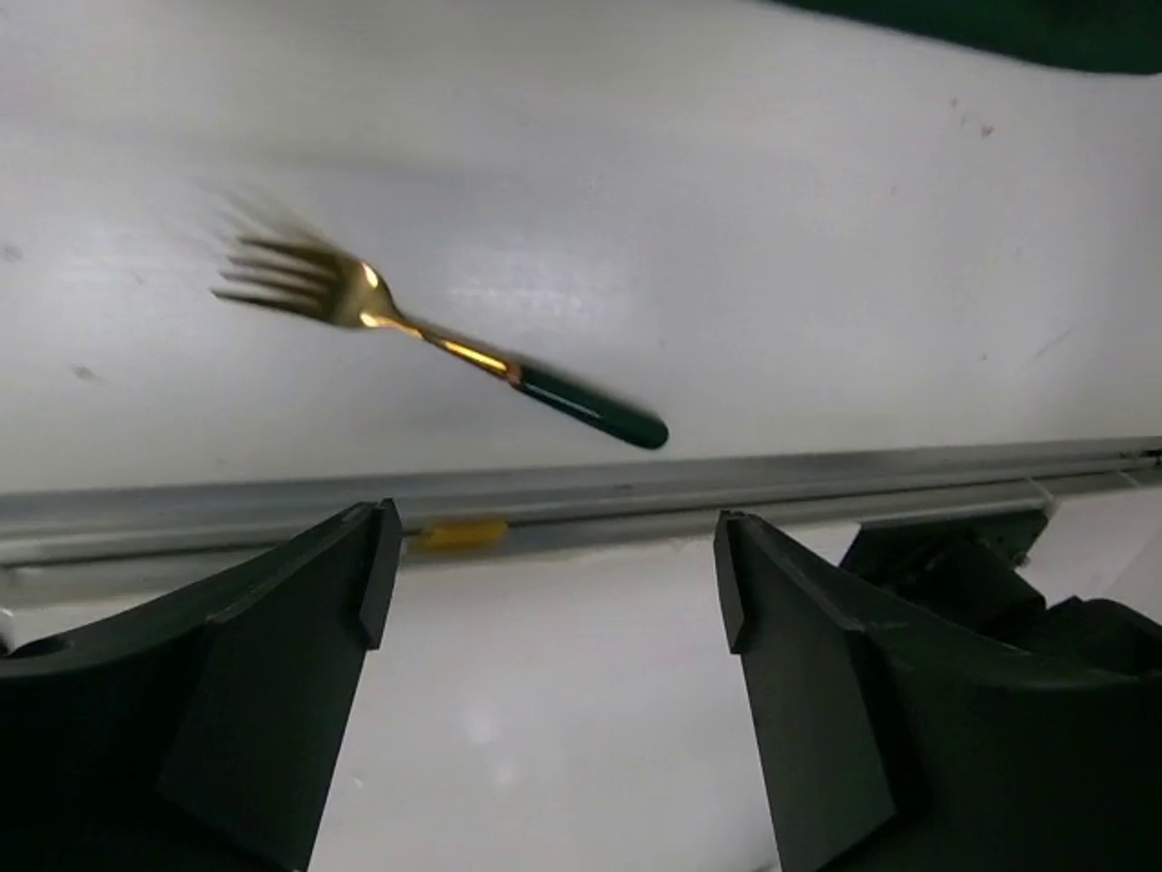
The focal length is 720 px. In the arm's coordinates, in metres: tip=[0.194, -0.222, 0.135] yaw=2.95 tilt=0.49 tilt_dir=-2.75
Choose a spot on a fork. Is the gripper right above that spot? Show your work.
Fork: at (313, 280)
Spot straight below the gripper: (415, 297)
Gap right in the image: about -0.032 m
Gap up in the image: about 0.011 m
Image right, in the arm's axes = (cos(yaw), sin(yaw)) = (cos(2.95), sin(2.95)) = (-0.982, 0.190)
Image up, in the arm's axes = (-sin(yaw), cos(yaw)) = (-0.190, -0.982)
Move = gap right * image right + gap up * image up = -0.032 * (-0.982, 0.190) + 0.011 * (-0.190, -0.982) = (0.029, -0.017) m
Target = tip + move = (0.194, -0.222) + (0.029, -0.017) = (0.223, -0.239) m
Length of the move = sqrt(0.029^2 + (-0.017)^2) = 0.034 m
Lined up (within 0.02 m)? 0.034 >= 0.02, so no
